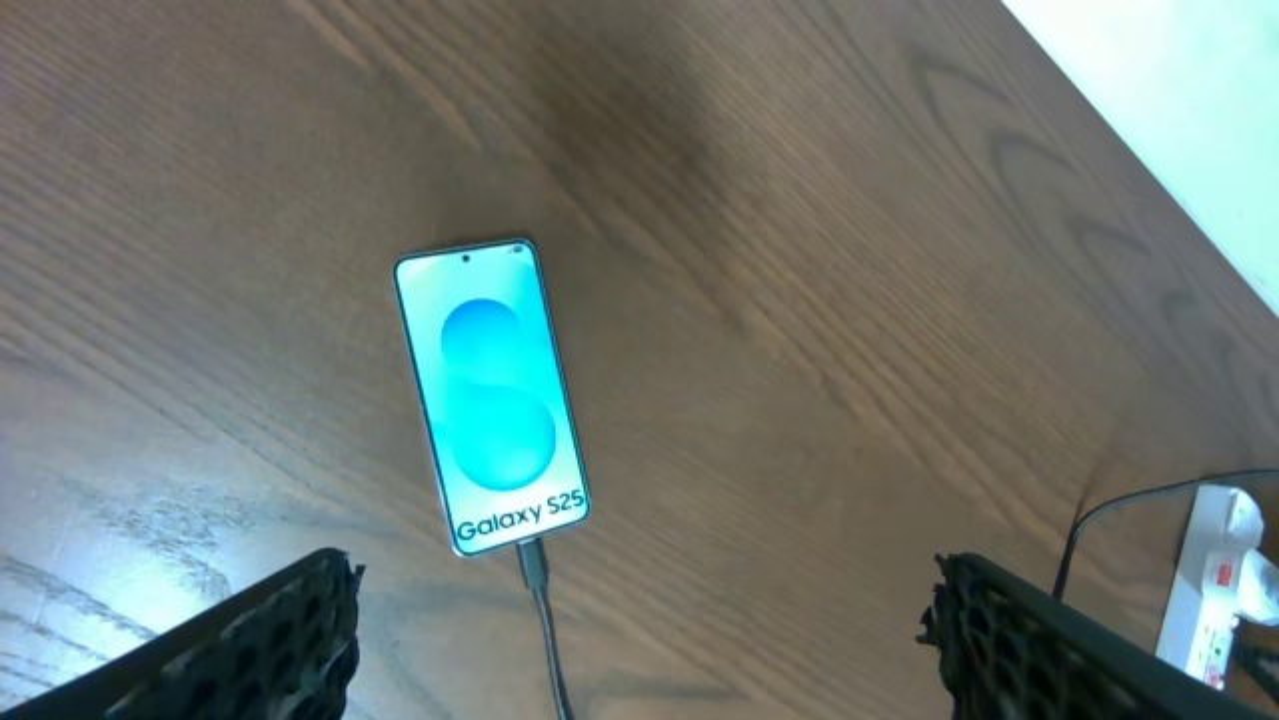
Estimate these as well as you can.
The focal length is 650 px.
The real width of the phone at (468, 289) is roughly 2.6in.
Along its longest axis, the phone at (468, 289) measures 5.7in.
